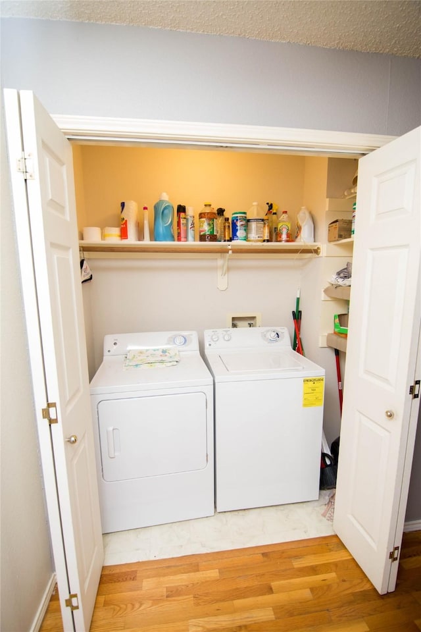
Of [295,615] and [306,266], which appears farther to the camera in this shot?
[306,266]

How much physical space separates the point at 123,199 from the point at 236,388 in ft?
5.48

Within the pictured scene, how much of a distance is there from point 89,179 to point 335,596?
296cm

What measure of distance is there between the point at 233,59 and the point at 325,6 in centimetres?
38

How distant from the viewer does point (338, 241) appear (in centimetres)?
195

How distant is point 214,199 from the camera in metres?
2.31

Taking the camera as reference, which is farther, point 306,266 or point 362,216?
point 306,266

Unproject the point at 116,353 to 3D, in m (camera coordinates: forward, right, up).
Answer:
(2.10, -0.71, -0.28)

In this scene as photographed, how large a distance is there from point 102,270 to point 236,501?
1.91 m

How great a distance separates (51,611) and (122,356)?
1.34m

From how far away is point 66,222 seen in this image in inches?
44.7

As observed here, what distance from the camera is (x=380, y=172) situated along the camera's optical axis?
4.18 ft

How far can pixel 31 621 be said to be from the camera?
3.91 feet

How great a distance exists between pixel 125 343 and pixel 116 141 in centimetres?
134

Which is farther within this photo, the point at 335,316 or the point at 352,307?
the point at 335,316

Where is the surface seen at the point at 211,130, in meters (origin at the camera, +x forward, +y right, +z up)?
(1.21, 0.00, 0.81)

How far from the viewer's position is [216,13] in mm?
1096

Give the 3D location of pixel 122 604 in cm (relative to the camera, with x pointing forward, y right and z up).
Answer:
(133, -42, -138)

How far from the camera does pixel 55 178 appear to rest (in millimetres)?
1047

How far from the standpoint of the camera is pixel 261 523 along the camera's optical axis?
1.77 metres

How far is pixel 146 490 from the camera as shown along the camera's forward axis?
1.69m
